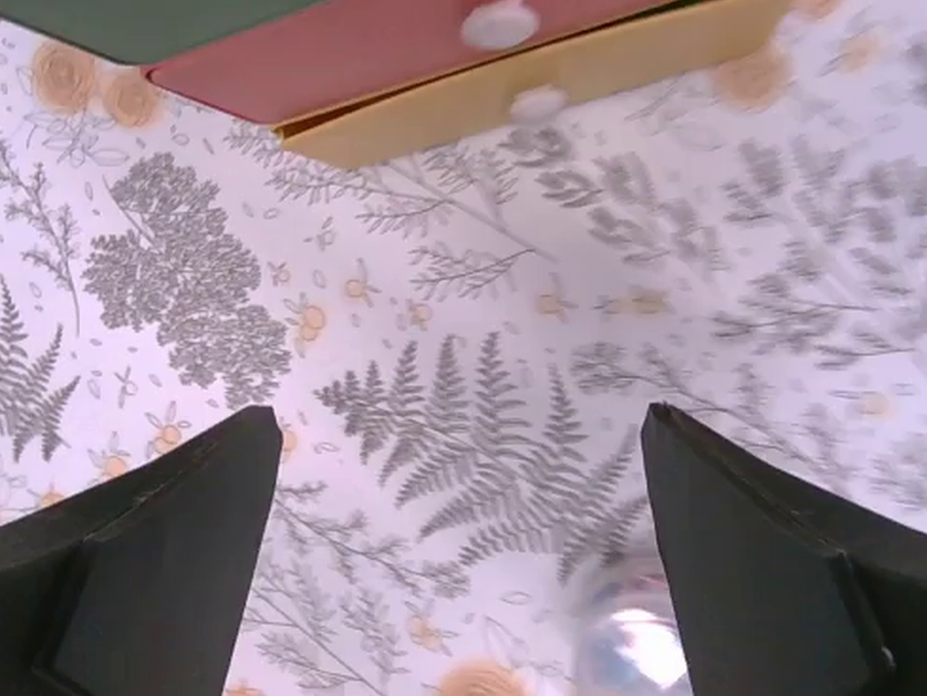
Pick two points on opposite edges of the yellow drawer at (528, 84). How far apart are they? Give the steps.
True size ≈ 18.1 cm
Opposite edges: (306, 155), (790, 2)
Size in pixels = √((790 − 306)² + (155 − 2)²) = 508 px
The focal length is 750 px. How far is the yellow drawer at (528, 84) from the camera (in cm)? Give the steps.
Distance = focal length × true size ÷ size in pixels = 750 × 18.1 ÷ 508 = 26.7 cm
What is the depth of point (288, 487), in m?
0.35
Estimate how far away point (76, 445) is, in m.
0.38
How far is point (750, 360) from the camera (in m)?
0.30
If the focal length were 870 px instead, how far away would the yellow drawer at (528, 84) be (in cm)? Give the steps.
Distance = focal length × true size ÷ size in pixels = 870 × 18.1 ÷ 508 = 31.0 cm
